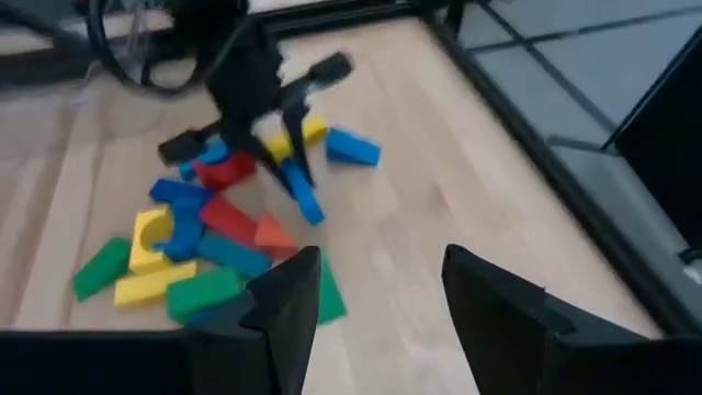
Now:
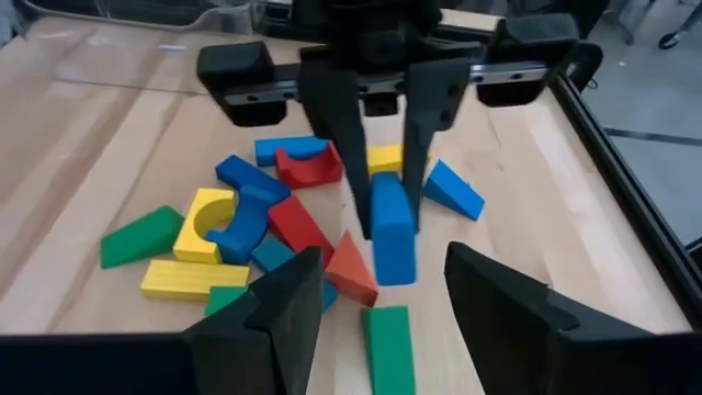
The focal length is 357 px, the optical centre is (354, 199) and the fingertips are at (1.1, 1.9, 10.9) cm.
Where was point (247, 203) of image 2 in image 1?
[182, 213]
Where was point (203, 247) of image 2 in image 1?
[152, 258]
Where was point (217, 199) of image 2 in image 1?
[154, 217]
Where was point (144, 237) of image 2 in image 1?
[105, 267]
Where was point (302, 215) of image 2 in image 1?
[229, 209]
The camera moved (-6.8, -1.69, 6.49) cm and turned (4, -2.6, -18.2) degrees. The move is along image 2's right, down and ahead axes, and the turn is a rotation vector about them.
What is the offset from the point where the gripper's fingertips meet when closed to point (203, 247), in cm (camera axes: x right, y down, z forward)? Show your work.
Same point in image 1: (152, 258)
Lens distortion: small
With the camera's turn undone = (152, 258) rotated by (-4, 2.6, 18.2) degrees = (159, 219)
Shift in x = 159 - 203 = -44 px
Pixels from centre = 159 - 354 = -195 px
Depth = (focal length * move right - pixels from centre * move ahead) / shift = (357 * (-6.8) - (-195) * 6.49) / (-44) = (-2427.6 - (-1265.55)) / (-44) = -1162.05 / (-44) = 26.4 cm
Right of the camera = (x - centre x) * depth / focal length = (203 - 354) * 26.4 / 357 = -11.2 cm
Down from the camera = (y - centre y) * depth / focal length = (247 - 199) * 26.4 / 357 = 3.5 cm
Offset = (right, down, depth) - fingertips = (-11.2, 3.5, 26.4) - (1.1, 1.9, 10.9) = (-12.3, 1.6, 15.5) cm
Is that point where the fingertips would close? no
